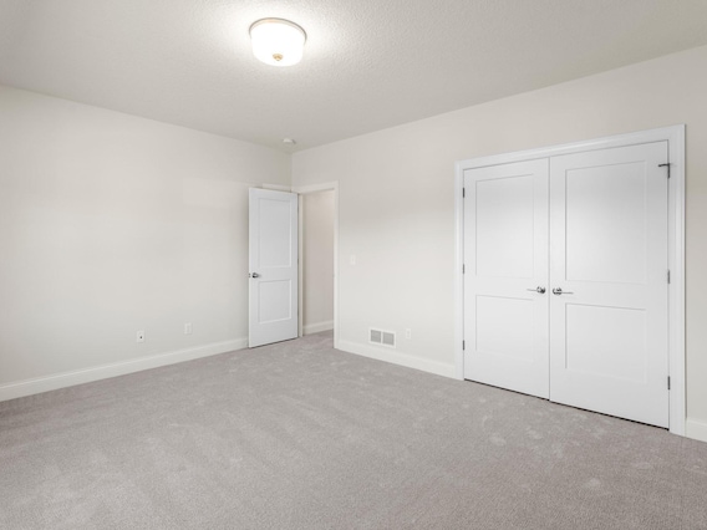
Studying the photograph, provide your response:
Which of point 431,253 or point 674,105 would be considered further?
point 431,253

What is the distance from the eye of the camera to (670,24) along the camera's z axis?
2.38m

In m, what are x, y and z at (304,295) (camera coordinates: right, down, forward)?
(-0.76, 0.47, 5.90)

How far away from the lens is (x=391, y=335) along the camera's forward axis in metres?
4.46

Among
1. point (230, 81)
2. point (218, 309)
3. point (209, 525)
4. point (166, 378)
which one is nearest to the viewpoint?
point (209, 525)

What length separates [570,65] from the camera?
9.55ft

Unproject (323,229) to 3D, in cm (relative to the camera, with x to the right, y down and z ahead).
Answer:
(-50, -58, 626)

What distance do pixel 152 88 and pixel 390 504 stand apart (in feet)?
12.0

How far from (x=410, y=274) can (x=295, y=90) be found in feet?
7.16

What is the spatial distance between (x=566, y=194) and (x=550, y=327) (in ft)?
3.71

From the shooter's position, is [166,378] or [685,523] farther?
[166,378]

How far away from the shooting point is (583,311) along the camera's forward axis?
3.13 metres

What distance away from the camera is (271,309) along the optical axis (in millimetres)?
5286

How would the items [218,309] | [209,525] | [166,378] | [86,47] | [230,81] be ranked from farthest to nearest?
1. [218,309]
2. [166,378]
3. [230,81]
4. [86,47]
5. [209,525]

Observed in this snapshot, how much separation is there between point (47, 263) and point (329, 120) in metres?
3.07

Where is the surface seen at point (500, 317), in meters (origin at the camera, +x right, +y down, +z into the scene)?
(1.38, 0.49, 3.59)

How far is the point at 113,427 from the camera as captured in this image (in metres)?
2.80

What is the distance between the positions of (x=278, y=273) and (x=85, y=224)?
2296 millimetres

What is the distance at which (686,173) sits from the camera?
2683 millimetres

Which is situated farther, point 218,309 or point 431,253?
point 218,309

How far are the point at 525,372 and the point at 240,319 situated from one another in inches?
136

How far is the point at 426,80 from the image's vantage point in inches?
126

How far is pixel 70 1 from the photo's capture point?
2188 mm
